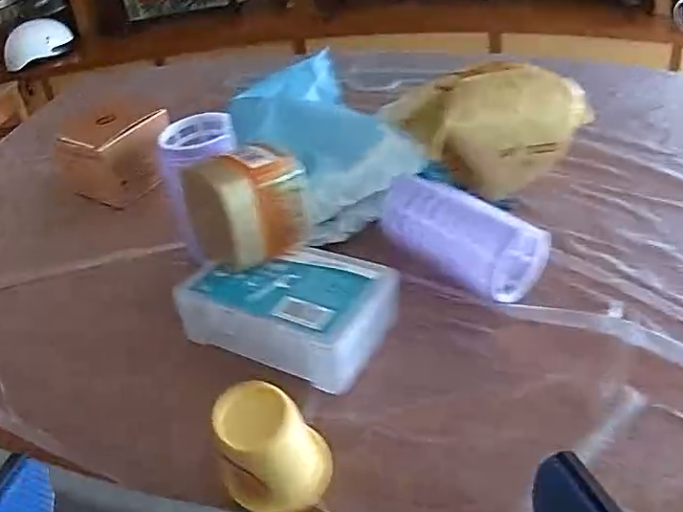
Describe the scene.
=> A table under a clear plastic cover holds a mix of small items, including crumpled bags, cylindrical containers, a jar and a plastic case. A cup sits near the front edge, and a helmet is visible in the background. Parts of a gripper show at the bottom corners.
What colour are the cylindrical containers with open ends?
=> Light purple.
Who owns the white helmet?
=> The photo can't show who owns it.
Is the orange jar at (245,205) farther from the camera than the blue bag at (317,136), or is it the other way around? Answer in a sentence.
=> Depth comparison of the orange jar at (245,205) and the blue bag at (317,136): the farther is the blue bag.
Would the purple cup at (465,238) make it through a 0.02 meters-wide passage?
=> no
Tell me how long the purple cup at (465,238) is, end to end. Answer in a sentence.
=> Tip to tip, the purple cup at (465,238) measures about 0.079 meters.
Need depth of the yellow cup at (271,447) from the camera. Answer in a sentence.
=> Seen from the camera, the yellow cup at (271,447) lies at a depth of 0.171 meters.
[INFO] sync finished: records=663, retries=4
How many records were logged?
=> The log shows 663 records.
